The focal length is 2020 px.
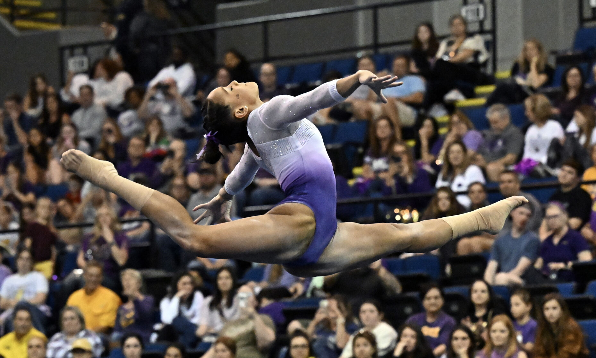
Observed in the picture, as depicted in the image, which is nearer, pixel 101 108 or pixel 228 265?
pixel 228 265

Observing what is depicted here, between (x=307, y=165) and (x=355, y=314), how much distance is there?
6.26 m

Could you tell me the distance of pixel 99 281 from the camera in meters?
18.0

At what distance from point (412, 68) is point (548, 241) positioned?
18.1 ft

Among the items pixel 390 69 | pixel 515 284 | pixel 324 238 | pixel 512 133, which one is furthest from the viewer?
pixel 390 69

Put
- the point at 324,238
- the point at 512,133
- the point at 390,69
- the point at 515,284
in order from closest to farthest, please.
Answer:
the point at 324,238 < the point at 515,284 < the point at 512,133 < the point at 390,69

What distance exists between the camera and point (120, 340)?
1698 centimetres

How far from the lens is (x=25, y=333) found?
17500mm

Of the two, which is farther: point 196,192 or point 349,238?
point 196,192

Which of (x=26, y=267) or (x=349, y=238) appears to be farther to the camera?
(x=26, y=267)

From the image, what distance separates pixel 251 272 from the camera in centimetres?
1797

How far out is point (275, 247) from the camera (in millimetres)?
8820

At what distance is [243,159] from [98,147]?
12.8m

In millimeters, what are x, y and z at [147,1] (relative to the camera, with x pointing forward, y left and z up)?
(24984, 1864, 2192)

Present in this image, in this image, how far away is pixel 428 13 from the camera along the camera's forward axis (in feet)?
81.8

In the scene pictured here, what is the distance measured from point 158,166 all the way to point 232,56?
67.9 inches

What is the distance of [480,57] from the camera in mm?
20500

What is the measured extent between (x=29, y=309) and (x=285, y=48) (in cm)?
1051

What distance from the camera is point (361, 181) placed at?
1853 cm

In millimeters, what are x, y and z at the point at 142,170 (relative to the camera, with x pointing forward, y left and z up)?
(20937, 1612, 93)

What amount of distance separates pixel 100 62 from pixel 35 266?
5884 mm

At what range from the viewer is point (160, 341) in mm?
16734

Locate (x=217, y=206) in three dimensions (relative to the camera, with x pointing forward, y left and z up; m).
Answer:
(10.48, 0.42, -0.14)
